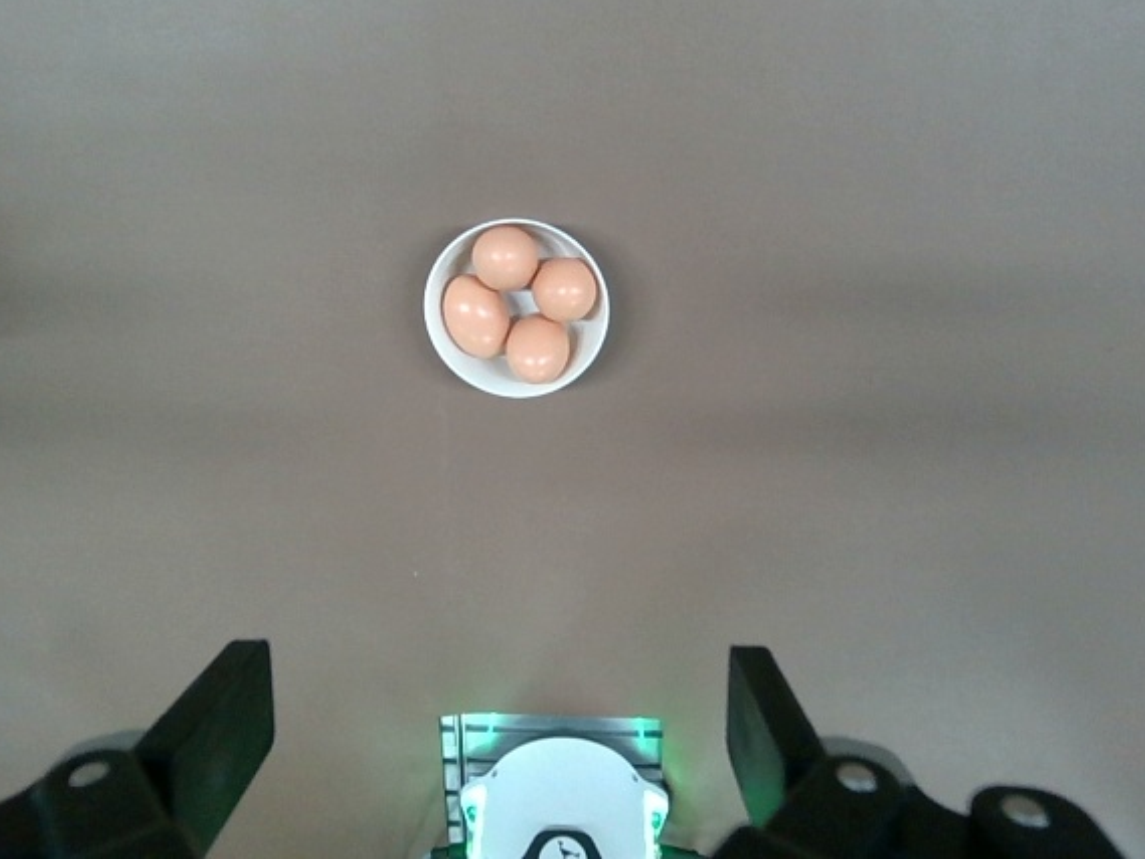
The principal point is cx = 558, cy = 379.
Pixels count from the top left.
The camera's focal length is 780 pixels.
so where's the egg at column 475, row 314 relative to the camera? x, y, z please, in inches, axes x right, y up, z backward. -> [-2.1, 1.6, -19.9]
